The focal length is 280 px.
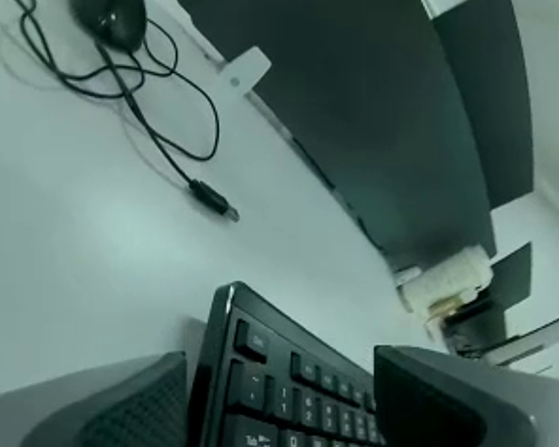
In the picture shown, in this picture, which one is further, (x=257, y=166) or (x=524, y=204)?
(x=524, y=204)

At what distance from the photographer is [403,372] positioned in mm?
70

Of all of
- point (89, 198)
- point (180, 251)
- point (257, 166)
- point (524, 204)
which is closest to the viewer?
point (89, 198)

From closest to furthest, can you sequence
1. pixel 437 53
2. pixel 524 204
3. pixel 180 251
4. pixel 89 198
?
pixel 89 198, pixel 180 251, pixel 437 53, pixel 524 204

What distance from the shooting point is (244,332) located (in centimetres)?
12.4

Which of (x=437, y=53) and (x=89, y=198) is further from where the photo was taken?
(x=437, y=53)

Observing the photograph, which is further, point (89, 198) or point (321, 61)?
point (321, 61)

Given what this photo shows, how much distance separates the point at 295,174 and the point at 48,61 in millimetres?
298

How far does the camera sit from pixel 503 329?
102.2 centimetres

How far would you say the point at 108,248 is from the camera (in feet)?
0.358

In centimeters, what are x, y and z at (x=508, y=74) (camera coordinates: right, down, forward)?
(46.4, -29.8, 44.1)

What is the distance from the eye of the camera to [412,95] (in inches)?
14.04

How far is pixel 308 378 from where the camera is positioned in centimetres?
13.1

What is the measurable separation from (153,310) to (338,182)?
401mm

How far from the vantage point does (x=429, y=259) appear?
0.638m

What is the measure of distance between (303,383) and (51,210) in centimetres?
13.4

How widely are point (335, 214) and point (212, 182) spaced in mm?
286

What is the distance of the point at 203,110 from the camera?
0.785 ft

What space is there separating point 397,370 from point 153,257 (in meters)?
0.110

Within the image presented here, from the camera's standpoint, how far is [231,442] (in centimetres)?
8.5

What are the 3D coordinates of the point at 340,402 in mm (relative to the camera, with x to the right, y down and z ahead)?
(34, 102, 145)

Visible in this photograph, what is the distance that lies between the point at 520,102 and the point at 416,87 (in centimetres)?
37.0

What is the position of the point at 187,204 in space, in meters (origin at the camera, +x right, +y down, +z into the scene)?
(-0.054, -0.011, 0.164)
